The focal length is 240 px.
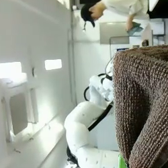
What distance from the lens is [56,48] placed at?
5.157 meters

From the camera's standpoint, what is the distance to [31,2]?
389.4cm

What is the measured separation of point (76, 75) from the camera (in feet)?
20.230

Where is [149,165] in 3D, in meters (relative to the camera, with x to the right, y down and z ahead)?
(0.030, 0.038, 0.108)

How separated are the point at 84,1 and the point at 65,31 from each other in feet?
3.251

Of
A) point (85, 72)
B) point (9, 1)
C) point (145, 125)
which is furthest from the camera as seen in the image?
point (85, 72)

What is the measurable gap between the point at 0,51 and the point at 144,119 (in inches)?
120.19

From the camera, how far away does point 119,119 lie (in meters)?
0.125

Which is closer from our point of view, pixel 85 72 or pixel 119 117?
pixel 119 117

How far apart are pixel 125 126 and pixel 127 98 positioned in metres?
0.015

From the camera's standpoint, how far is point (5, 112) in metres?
2.962

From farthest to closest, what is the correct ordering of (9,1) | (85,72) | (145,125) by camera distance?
(85,72) → (9,1) → (145,125)

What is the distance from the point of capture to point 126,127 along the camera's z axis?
0.122 metres

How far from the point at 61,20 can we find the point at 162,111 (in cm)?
571.7

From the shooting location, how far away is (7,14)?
313.7cm

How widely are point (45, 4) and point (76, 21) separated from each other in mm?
1540

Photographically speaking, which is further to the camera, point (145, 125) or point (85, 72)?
point (85, 72)

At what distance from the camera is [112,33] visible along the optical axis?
5.913m

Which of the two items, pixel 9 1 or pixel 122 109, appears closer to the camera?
pixel 122 109

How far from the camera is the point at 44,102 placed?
14.179 ft

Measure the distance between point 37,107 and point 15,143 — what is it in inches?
38.04

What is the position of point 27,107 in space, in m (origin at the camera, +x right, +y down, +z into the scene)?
(-0.859, 0.348, 3.621)

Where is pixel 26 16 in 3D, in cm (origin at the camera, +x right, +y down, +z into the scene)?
(-92.8, -105.2, 372.0)
